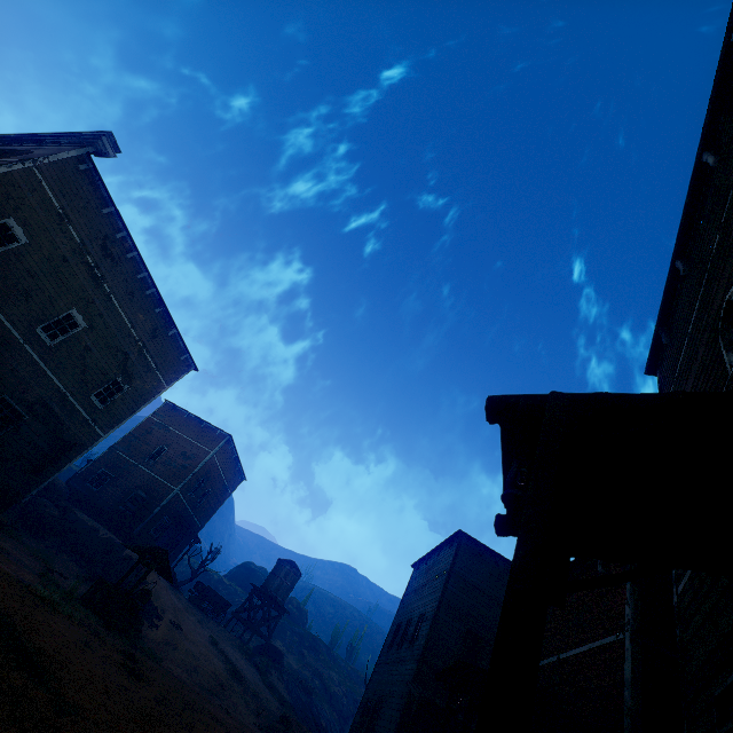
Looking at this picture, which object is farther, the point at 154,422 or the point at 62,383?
the point at 154,422

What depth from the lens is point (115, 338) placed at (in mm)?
18391

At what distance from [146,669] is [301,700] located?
26664 mm

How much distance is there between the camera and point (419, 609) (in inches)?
774

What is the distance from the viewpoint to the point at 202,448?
32.8 m

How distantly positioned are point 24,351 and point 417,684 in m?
21.2

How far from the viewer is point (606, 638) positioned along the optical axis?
7.61m

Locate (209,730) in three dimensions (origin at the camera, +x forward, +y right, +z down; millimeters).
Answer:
(7633, -3280, 7573)

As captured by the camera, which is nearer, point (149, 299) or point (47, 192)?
point (47, 192)

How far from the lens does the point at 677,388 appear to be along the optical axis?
24.5 feet

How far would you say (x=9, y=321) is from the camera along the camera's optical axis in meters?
14.6

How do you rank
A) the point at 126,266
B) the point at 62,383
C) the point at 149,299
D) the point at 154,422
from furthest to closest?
the point at 154,422
the point at 149,299
the point at 126,266
the point at 62,383

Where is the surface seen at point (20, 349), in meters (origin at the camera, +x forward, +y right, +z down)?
(15.14, -14.31, -0.69)

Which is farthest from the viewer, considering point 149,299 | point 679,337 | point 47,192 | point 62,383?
point 149,299

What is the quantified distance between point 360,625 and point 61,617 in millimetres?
78968

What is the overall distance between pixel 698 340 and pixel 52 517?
1157 inches

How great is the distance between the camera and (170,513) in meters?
30.3

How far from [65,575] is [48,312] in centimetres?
1149

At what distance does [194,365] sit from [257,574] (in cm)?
4944

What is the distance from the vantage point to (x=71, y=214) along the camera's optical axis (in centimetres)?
1556

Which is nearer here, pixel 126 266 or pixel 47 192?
pixel 47 192

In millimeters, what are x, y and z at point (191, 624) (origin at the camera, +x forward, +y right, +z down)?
(20750, -9889, 14622)

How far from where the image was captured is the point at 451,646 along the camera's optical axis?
16500 millimetres
